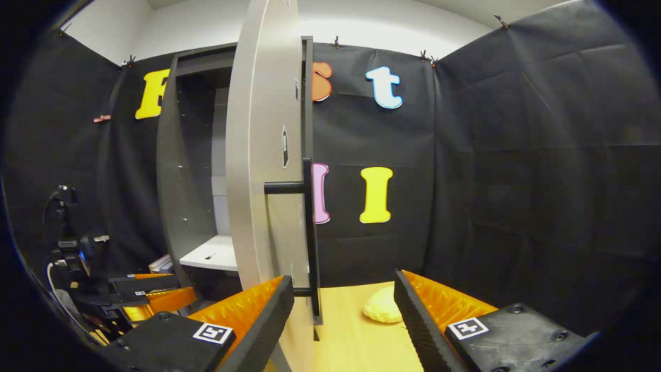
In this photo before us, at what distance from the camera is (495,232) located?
2.410 ft

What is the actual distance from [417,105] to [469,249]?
0.860m

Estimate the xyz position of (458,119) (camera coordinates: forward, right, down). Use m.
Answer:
(0.929, 0.622, -0.357)

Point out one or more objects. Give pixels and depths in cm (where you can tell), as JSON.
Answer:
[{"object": "cabinet door", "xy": [261, 182]}, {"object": "bench", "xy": [349, 345], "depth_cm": 51.2}]

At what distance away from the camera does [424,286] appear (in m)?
0.112

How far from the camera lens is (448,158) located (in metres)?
1.025

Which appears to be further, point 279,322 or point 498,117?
point 498,117

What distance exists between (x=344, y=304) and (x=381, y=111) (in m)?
0.980

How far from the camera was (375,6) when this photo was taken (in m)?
1.032

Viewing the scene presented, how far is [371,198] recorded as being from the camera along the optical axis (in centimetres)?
106.1

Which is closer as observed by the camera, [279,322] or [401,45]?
[279,322]

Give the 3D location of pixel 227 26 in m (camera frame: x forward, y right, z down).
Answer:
(0.873, -0.599, -1.005)

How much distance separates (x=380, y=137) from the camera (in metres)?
1.036

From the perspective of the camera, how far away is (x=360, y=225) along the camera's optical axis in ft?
3.502

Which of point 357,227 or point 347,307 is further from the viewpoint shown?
point 357,227

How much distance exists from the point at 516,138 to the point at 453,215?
53.3 cm

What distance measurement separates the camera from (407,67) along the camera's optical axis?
1.028 metres

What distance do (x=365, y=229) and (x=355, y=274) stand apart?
0.953ft
